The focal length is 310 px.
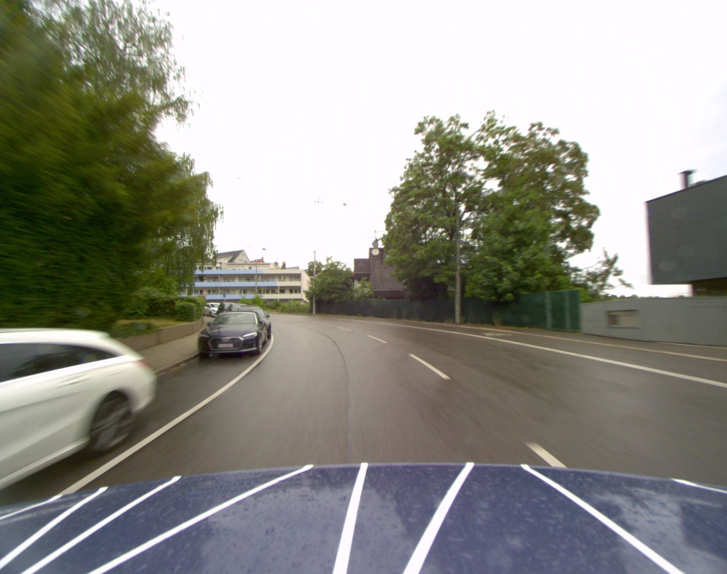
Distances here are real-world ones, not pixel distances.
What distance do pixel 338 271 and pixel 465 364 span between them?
32.5 m

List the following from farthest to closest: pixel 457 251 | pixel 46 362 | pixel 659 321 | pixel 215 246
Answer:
pixel 215 246 → pixel 457 251 → pixel 659 321 → pixel 46 362

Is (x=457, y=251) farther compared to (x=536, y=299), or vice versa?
(x=457, y=251)

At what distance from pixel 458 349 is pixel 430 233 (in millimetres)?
23142

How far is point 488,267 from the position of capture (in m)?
18.4

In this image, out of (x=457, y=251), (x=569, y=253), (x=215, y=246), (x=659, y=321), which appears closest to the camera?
(x=659, y=321)

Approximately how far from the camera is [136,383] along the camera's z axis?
3.91 meters

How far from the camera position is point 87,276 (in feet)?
24.1

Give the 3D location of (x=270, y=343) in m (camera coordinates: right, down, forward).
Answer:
(-4.02, 2.47, 13.35)

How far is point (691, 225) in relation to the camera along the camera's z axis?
11606mm

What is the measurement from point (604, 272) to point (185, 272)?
36.5 m

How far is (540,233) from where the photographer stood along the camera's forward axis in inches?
645

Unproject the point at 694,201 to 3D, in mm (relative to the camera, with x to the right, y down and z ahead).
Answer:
(12103, -3106, 11586)

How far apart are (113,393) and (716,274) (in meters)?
16.8

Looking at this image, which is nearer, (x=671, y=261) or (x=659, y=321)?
(x=659, y=321)

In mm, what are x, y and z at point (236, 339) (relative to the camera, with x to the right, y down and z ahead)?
(-3795, 1569, 9298)

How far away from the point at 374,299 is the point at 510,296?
19.6m

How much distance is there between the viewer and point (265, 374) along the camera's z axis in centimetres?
762

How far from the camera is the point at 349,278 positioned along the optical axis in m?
41.8

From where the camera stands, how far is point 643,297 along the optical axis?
39.5 feet

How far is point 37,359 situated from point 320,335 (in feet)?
44.9

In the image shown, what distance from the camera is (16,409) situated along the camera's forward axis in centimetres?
256

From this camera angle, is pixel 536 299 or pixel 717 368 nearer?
pixel 717 368
